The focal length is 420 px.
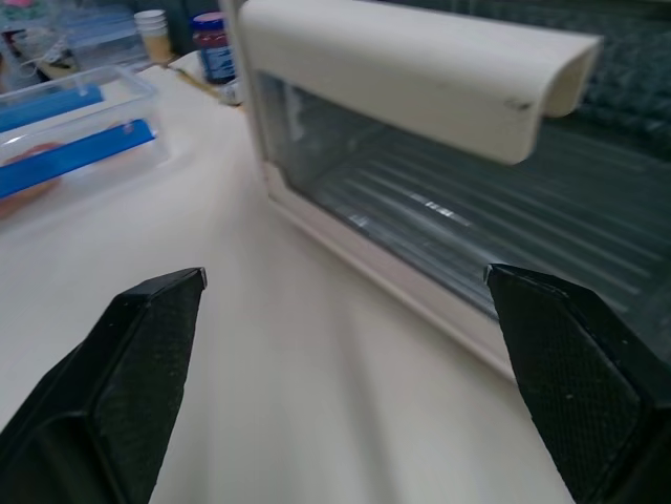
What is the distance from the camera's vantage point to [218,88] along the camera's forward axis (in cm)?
54.0

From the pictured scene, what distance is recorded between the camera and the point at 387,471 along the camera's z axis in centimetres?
18.1

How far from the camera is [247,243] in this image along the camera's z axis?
0.305 meters

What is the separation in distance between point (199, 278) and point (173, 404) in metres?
0.029

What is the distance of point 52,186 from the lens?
1.290 feet

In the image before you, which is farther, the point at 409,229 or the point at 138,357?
the point at 409,229

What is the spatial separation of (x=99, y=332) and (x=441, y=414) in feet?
0.560

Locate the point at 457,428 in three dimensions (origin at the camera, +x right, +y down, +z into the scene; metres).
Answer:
(0.059, 0.083, 0.190)

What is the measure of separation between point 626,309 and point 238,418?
0.631 feet

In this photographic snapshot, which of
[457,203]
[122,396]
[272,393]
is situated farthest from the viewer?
[457,203]

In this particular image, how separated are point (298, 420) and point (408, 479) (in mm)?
57

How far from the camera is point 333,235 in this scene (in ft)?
0.845

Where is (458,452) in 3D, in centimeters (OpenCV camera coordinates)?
(5.8, 9.0, 18.3)

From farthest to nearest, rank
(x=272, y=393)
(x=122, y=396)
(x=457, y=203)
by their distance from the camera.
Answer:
(x=457, y=203) → (x=272, y=393) → (x=122, y=396)

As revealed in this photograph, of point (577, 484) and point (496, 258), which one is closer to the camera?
point (577, 484)

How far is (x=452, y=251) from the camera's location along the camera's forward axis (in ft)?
0.767

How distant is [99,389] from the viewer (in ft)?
0.189

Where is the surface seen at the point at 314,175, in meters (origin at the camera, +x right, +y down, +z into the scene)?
(-0.011, -0.052, 0.293)

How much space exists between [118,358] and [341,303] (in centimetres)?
19.6

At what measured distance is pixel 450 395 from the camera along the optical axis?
20.3 centimetres

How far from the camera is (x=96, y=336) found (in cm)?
6.6

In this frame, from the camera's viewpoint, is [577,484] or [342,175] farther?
[342,175]
